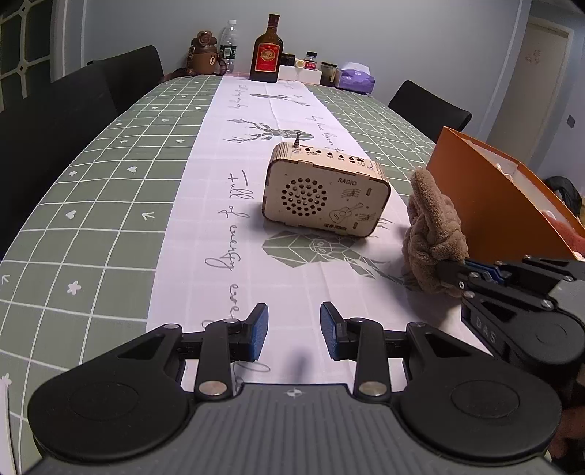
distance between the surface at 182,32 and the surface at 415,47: 99.2 centimeters.
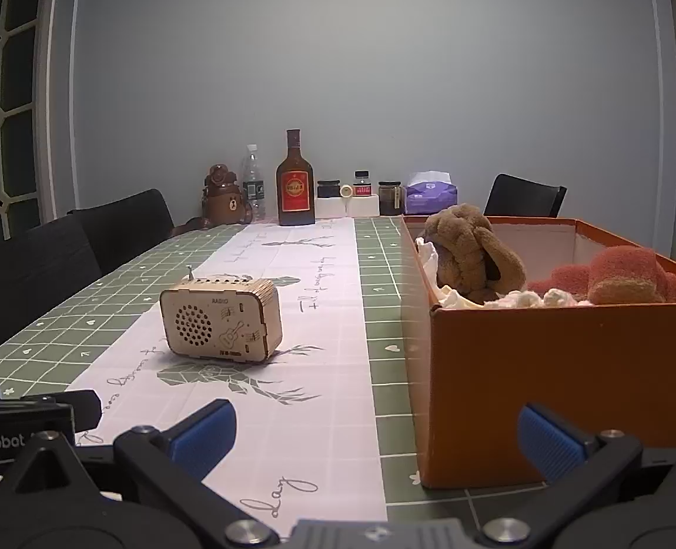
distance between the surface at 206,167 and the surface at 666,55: 167.2 centimeters.
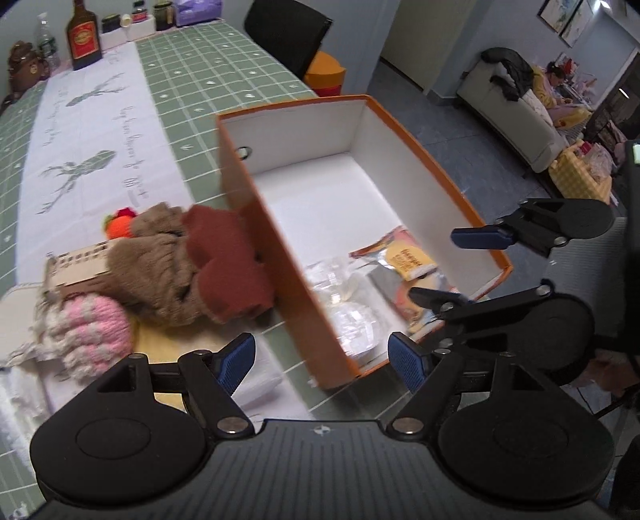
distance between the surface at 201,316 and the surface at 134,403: 24.9 centimeters.
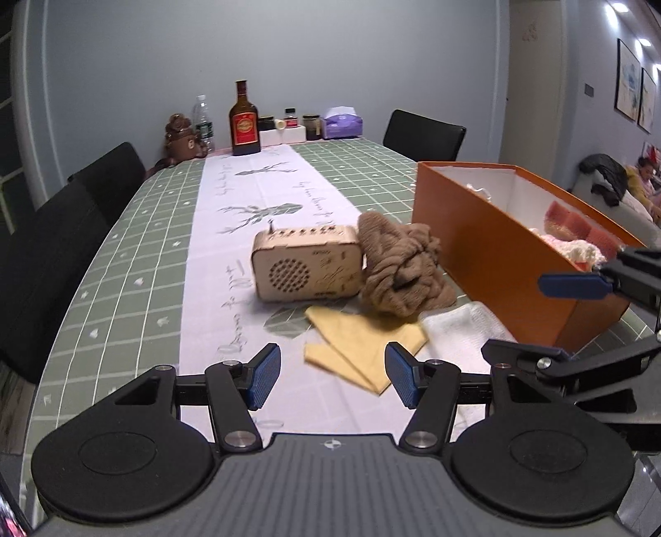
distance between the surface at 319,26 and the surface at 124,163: 85.4 centimeters.
